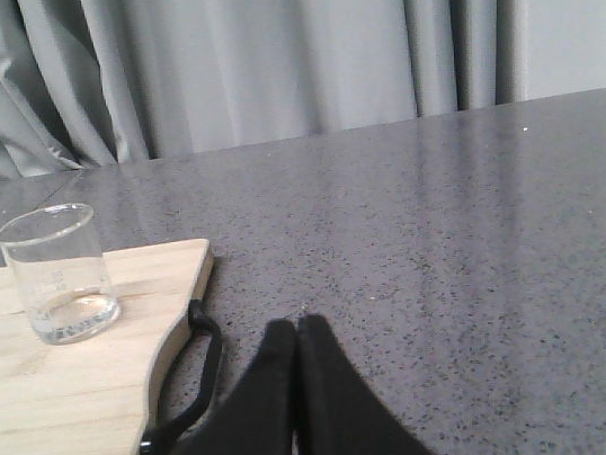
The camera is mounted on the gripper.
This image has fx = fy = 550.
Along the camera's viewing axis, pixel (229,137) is 70.7 centimetres out.
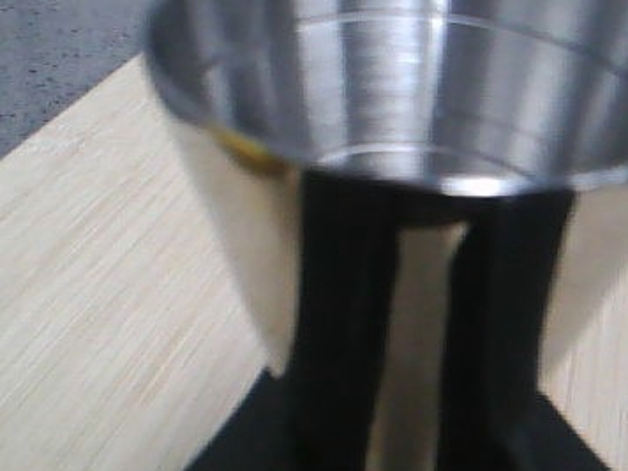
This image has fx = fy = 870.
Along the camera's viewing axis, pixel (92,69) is 32.8 centimetres out.
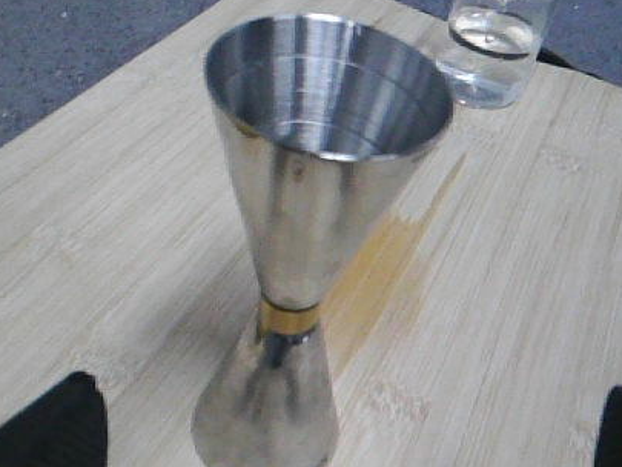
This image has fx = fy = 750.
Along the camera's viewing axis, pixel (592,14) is 48.9 centimetres out.
